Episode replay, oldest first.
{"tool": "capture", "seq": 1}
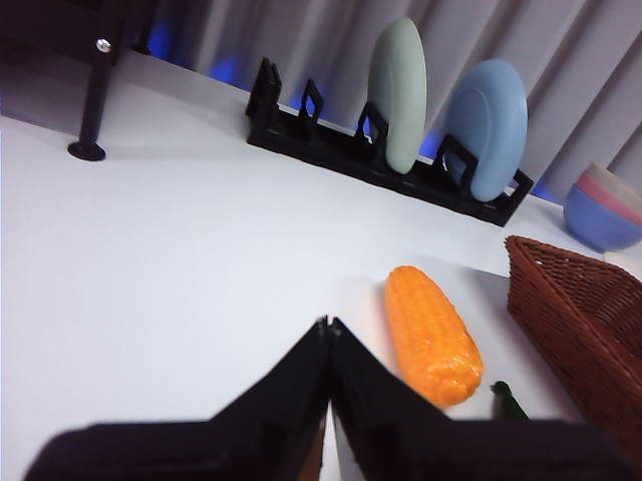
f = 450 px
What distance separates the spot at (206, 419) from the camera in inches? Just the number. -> 8.0
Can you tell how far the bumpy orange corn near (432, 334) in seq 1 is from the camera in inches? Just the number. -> 11.6
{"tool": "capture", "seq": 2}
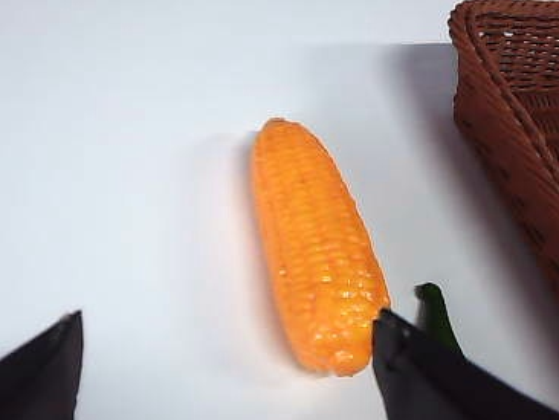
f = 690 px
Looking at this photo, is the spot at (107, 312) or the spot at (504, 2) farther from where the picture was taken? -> spot at (504, 2)
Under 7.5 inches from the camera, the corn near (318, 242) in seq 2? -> No
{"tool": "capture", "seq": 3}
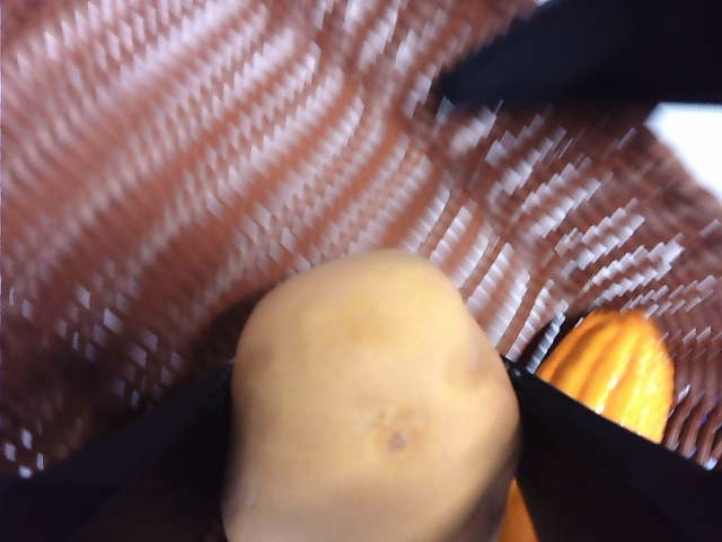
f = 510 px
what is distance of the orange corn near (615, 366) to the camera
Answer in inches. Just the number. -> 6.2
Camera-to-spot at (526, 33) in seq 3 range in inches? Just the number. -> 5.6
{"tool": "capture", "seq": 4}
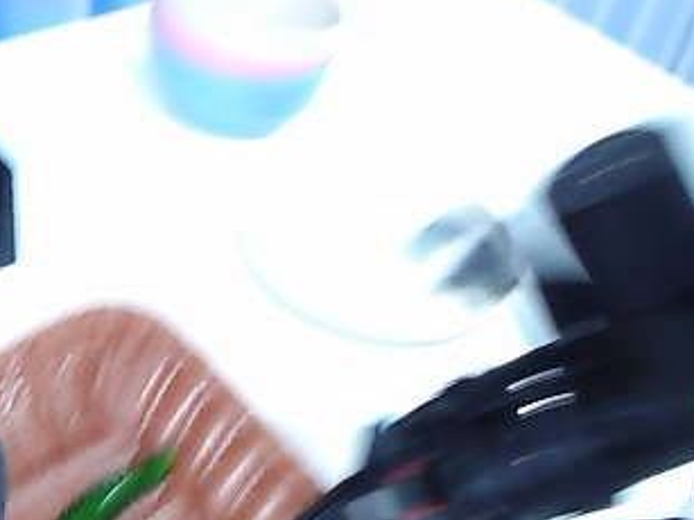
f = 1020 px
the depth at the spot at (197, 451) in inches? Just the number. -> 20.7
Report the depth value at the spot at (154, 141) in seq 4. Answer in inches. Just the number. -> 30.8
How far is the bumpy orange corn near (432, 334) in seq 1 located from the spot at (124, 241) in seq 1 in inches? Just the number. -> 8.4
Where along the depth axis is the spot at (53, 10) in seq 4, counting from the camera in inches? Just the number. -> 34.1
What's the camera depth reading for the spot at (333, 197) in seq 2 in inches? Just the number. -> 12.8
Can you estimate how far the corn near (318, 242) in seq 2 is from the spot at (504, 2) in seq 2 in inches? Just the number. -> 8.7
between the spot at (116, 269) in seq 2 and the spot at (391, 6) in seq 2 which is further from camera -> spot at (391, 6) in seq 2
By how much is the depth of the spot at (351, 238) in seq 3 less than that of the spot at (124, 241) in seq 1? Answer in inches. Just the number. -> 4.8
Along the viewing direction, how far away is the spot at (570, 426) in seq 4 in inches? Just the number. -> 13.2
